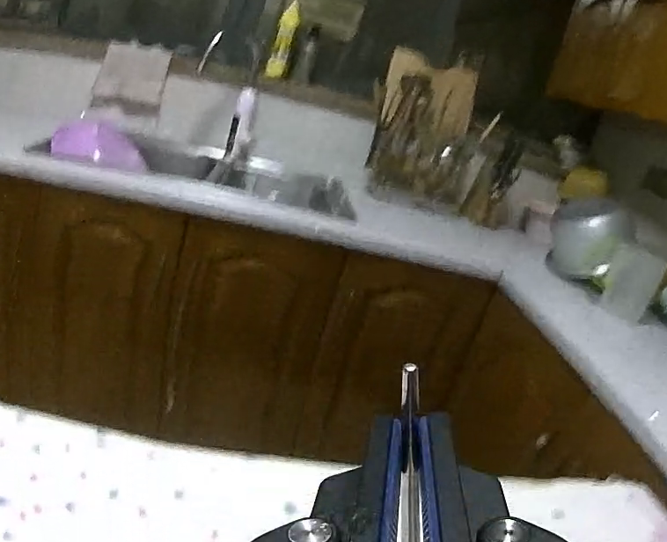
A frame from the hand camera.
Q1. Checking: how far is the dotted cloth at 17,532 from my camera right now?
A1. approximately 13.0 inches

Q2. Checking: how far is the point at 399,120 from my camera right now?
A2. approximately 56.8 inches

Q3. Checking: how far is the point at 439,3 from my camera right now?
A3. approximately 64.6 inches

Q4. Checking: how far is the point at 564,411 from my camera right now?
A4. approximately 33.5 inches

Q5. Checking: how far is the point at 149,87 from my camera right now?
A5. approximately 58.6 inches

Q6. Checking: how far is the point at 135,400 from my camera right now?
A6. approximately 49.8 inches

